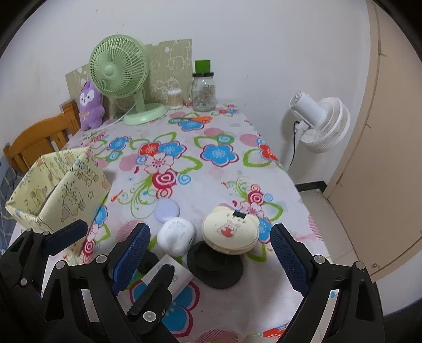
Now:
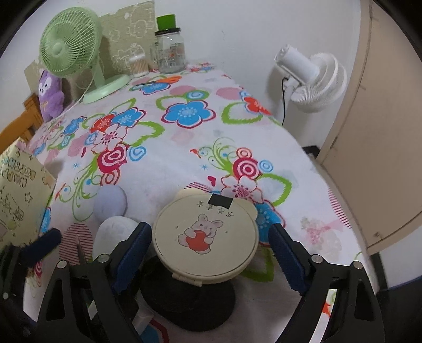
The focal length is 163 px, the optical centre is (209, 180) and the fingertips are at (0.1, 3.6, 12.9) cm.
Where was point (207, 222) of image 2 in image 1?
[232, 224]
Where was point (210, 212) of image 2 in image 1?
[233, 219]
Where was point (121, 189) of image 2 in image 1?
[175, 202]
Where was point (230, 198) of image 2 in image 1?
[244, 214]
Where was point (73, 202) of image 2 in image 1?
[132, 205]
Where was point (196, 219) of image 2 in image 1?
[226, 222]
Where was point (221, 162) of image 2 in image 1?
[240, 192]
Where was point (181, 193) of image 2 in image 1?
[216, 208]
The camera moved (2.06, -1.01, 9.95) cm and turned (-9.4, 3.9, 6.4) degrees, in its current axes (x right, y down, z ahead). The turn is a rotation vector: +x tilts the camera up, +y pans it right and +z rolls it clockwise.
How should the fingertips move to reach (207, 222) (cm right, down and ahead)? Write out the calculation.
Match in image 1: (232, 224)
Lens distortion: small
Corrected for the turn = (232, 224) rotated by (9.4, -3.9, -6.4) degrees = (223, 194)
Shift in y = 194 - 222 = -28 px
Pixels from centre = 194 - 180 = 14 px
Depth = (focal length · move down - pixels from centre · move ahead) / shift = (163 · (-1.01) - 14 · 9.95) / (-28) = (-164.63 - 139.3) / (-28) = -303.93 / (-28) = 10.9 cm
Right of the camera = (x - centre x) · depth / focal length = (207 - 209) · 10.9 / 163 = -0.1 cm
Down from the camera = (y - centre y) · depth / focal length = (222 - 180) · 10.9 / 163 = 2.8 cm
Offset = (right, down, depth) - fingertips = (-0.1, 2.8, 10.9) - (0.1, 3.6, 12.9) = (-0.2, -0.8, -2.0) cm
Is that point where the fingertips would close? maybe
